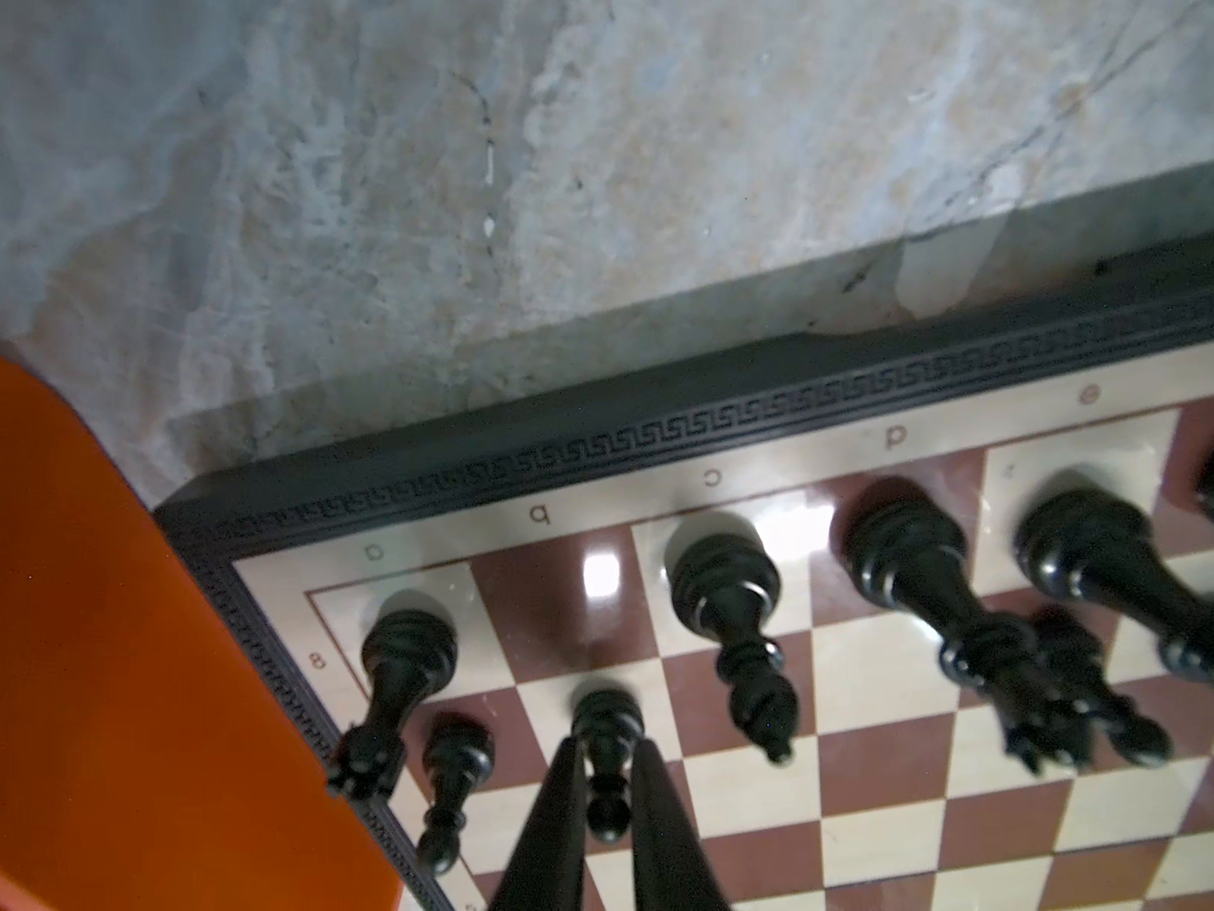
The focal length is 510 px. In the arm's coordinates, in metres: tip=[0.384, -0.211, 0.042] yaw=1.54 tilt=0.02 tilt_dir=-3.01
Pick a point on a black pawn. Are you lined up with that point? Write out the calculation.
Black pawn: pixel (605, 715)
Going straight down, the gripper lands at: (601, 707)
Error right in the image ≈ 0.001 m
Error up in the image ≈ -0.002 m
Image right, in the arm's axes = (cos(yaw), sin(yaw)) = (cos(1.54), sin(1.54)) = (0.031, 1.000)
Image up, in the arm's axes = (-sin(yaw), cos(yaw)) = (-1.000, 0.031)
Move = error right · image right + error up · image up = 0.001 · (0.031, 1.000) + (-0.002) · (-1.000, 0.031) = (0.002, 0.001) m
New position = tip + move = (0.384, -0.211) + (0.002, 0.001) = (0.386, -0.210) m
Distance to move = √(0.002² + 0.001²) = 0.002 m
Lined up (within 0.02 m)? 0.002 < 0.02, so yes
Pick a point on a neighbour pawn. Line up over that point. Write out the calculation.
Neighbour pawn: pixel (457, 749)
Going straight down, the gripper lands at: (601, 707)
Error right in the image ≈ -0.031 m
Error up in the image ≈ -0.011 m
Image right, in the arm's axes = (cos(yaw), sin(yaw)) = (cos(1.54), sin(1.54)) = (0.031, 1.000)
Image up, in the arm's axes = (-sin(yaw), cos(yaw)) = (-1.000, 0.031)
Move = error right · image right + error up · image up = -0.031 · (0.031, 1.000) + (-0.011) · (-1.000, 0.031) = (0.010, -0.031) m
New position = tip + move = (0.384, -0.211) + (0.010, -0.031) = (0.394, -0.242) m
Distance to move = √(0.010² + (-0.031)²) = 0.033 m
Lined up already (within 0.02 m)? 0.033 ≥ 0.02, so no
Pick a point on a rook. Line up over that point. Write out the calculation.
Rook: pixel (404, 654)
Going straight down, the gripper lands at: (601, 707)
Error right in the image ≈ -0.036 m
Error up in the image ≈ 0.018 m
Image right, in the arm's axes = (cos(yaw), sin(yaw)) = (cos(1.54), sin(1.54)) = (0.031, 1.000)
Image up, in the arm's axes = (-sin(yaw), cos(yaw)) = (-1.000, 0.031)
Move = error right · image right + error up · image up = -0.036 · (0.031, 1.000) + 0.018 · (-1.000, 0.031) = (-0.019, -0.035) m
New position = tip + move = (0.384, -0.211) + (-0.019, -0.035) = (0.365, -0.246) m
Distance to move = √((-0.019)² + (-0.035)²) = 0.040 m
Lined up already (within 0.02 m)? 0.040 ≥ 0.02, so no
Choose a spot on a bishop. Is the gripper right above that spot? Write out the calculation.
Bishop: pixel (731, 601)
Going straight down, the gripper lands at: (601, 707)
Error right in the image ≈ 0.022 m
Error up in the image ≈ 0.032 m
Image right, in the arm's axes = (cos(yaw), sin(yaw)) = (cos(1.54), sin(1.54)) = (0.031, 1.000)
Image up, in the arm's axes = (-sin(yaw), cos(yaw)) = (-1.000, 0.031)
Move = error right · image right + error up · image up = 0.022 · (0.031, 1.000) + 0.032 · (-1.000, 0.031) = (-0.031, 0.023) m
New position = tip + move = (0.384, -0.211) + (-0.031, 0.023) = (0.353, -0.188) m
Distance to move = √((-0.031)² + 0.023²) = 0.039 m
Lined up (within 0.02 m)? 0.039 ≥ 0.02, so no
